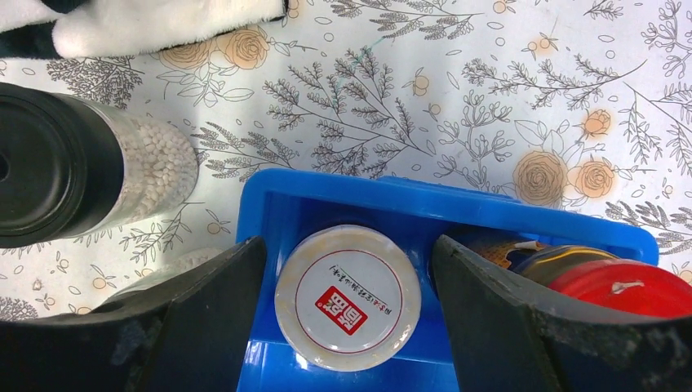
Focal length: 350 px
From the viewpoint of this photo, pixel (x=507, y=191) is 248 millimetres away.
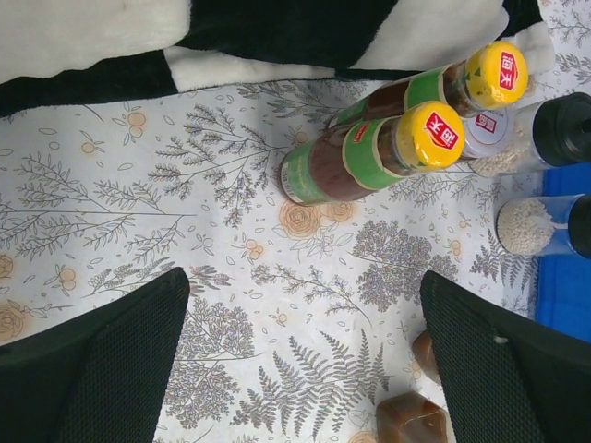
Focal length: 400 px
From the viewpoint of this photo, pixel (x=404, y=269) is 396 millimetres away.
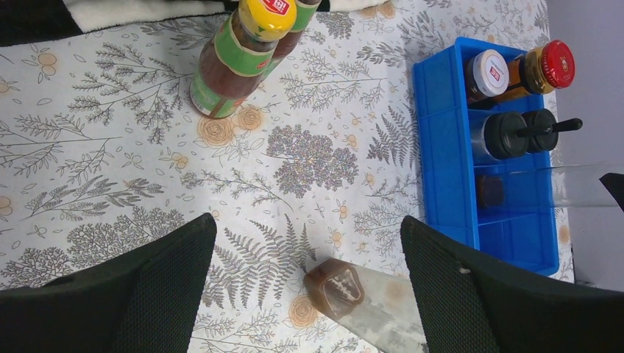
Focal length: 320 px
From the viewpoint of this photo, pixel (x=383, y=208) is 445 millimetres away.
